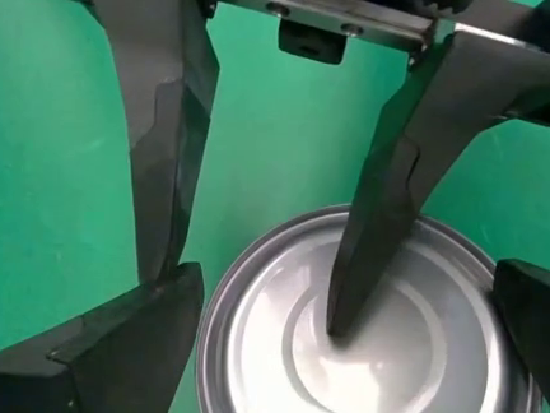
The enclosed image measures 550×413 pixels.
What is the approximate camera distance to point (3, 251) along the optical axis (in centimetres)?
17.2

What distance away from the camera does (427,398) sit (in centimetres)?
10.6

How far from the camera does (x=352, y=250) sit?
0.339ft

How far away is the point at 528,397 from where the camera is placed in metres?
0.09

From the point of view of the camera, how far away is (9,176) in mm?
194

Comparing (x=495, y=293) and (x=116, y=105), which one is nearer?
(x=495, y=293)

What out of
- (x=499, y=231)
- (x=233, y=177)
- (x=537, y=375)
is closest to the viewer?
(x=537, y=375)

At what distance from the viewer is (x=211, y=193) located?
0.17 m

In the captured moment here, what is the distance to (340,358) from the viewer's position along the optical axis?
113 millimetres

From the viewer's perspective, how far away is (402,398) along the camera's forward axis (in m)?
0.11

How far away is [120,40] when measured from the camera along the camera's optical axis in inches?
3.52

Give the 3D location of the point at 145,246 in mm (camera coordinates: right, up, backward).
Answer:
(-31, -10, -104)

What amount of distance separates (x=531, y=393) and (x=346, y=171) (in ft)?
0.33

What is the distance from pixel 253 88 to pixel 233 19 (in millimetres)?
61

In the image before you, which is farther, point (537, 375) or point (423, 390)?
point (423, 390)

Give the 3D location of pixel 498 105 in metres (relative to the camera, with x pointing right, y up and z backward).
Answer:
(0.049, 0.022, -0.087)

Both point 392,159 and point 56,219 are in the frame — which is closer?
point 392,159

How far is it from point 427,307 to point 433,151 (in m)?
0.04

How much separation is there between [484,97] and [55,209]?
16.8 cm

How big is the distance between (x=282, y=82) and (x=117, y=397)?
163 millimetres

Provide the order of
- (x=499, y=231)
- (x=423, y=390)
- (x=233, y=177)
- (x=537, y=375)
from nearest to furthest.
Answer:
1. (x=537, y=375)
2. (x=423, y=390)
3. (x=499, y=231)
4. (x=233, y=177)

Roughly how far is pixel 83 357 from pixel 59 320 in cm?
10.0

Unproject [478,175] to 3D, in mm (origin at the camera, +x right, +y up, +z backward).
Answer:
(80, 12, -156)
